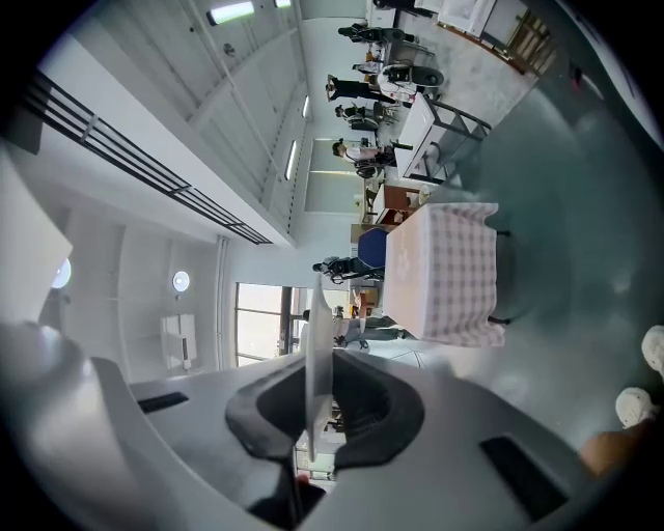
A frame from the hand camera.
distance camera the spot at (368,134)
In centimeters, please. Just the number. 483.0
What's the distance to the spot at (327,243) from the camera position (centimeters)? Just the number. 452.3
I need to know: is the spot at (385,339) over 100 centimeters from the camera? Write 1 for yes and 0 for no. 1
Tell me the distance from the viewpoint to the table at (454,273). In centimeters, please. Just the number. 60.1
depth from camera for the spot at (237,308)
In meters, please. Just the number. 4.669
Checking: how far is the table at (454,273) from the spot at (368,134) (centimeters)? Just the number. 680.9
